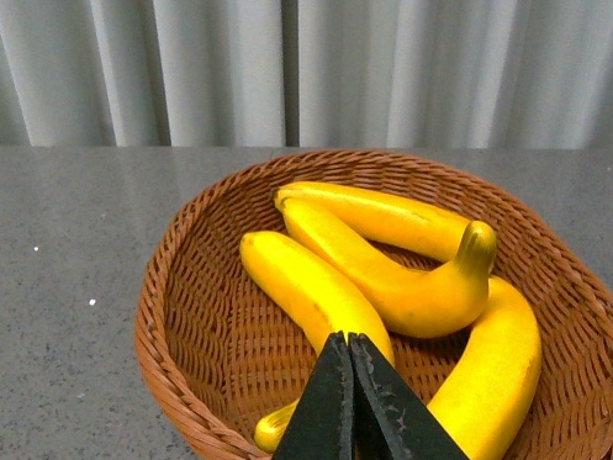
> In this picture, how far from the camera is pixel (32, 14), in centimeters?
About 59.0 centimeters.
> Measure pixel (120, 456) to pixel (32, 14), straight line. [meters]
About 0.566 meters.
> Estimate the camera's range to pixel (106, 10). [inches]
About 22.9 inches.
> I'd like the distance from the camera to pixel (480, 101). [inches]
About 25.4 inches.
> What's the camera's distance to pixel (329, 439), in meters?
About 0.068 meters.
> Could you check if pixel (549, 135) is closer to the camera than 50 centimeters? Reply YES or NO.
NO.
